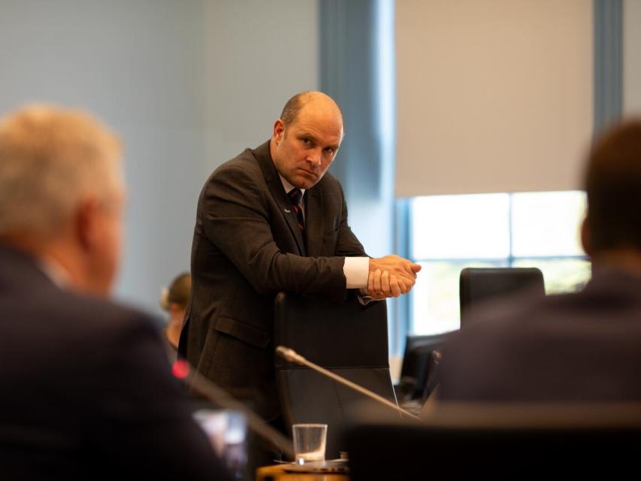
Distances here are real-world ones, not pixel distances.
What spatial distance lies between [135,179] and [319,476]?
851cm

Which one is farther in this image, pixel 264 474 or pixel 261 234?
pixel 261 234

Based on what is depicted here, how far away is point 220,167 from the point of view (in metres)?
6.16

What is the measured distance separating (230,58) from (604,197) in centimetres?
1137

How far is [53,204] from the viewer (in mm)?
2474

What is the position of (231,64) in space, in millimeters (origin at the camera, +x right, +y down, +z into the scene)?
(-591, -1174, 13562)

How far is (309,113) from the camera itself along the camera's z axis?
651cm

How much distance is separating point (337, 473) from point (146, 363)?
1.89 m

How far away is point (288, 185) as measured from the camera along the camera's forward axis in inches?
253

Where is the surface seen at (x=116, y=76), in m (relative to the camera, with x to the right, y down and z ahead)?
(-1.24, -1.00, 12.33)

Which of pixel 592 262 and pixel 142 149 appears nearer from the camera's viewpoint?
pixel 592 262

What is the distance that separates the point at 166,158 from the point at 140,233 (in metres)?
0.66

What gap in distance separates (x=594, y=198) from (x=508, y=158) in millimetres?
10322

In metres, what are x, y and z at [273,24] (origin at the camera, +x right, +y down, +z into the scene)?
(-0.31, -1.42, 13.39)

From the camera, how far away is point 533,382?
2153mm

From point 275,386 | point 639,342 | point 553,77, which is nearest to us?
point 639,342

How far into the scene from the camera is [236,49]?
1356cm

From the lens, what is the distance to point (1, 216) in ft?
8.11

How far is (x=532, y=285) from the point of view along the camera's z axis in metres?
7.17

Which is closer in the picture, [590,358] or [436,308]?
[590,358]

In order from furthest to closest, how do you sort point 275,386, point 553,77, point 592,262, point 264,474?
point 553,77 → point 275,386 → point 264,474 → point 592,262

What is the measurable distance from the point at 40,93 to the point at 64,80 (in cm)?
38

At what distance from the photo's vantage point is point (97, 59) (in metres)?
12.1
